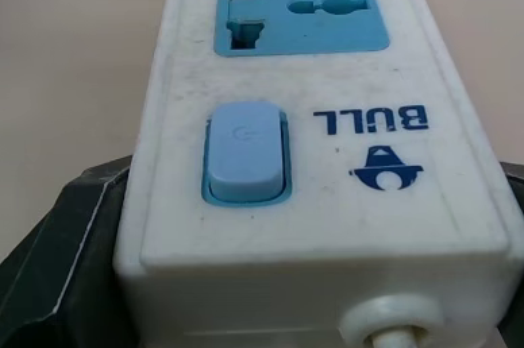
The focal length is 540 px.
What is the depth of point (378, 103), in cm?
8.4
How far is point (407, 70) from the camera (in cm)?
8.9
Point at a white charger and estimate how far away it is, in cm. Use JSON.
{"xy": [322, 211], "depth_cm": 7.0}
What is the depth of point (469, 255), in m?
0.066
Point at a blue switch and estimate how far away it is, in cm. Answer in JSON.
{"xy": [245, 163], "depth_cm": 7.1}
